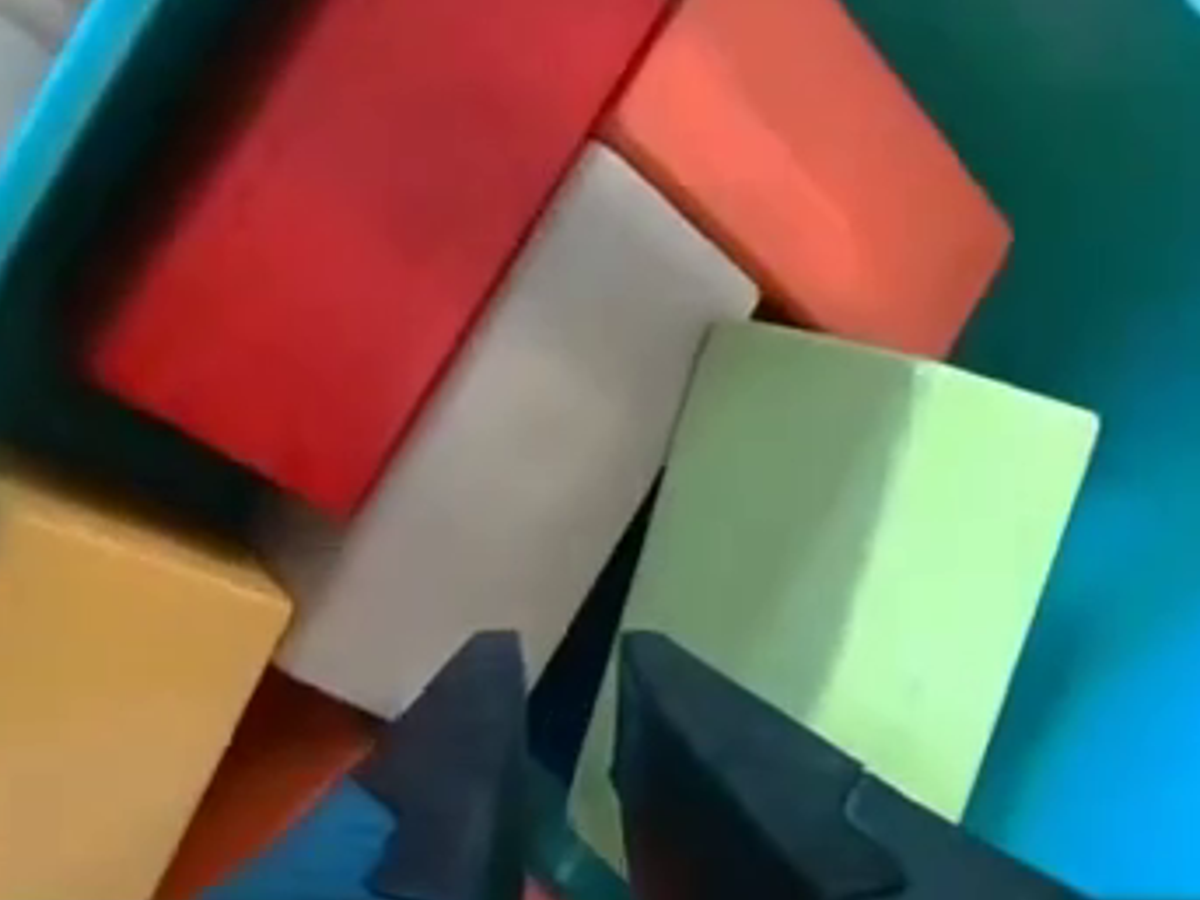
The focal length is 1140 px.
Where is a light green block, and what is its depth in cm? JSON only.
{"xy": [869, 474], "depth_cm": 10.9}
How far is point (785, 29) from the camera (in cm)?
11.9
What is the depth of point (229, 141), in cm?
9.5
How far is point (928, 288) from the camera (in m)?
0.140
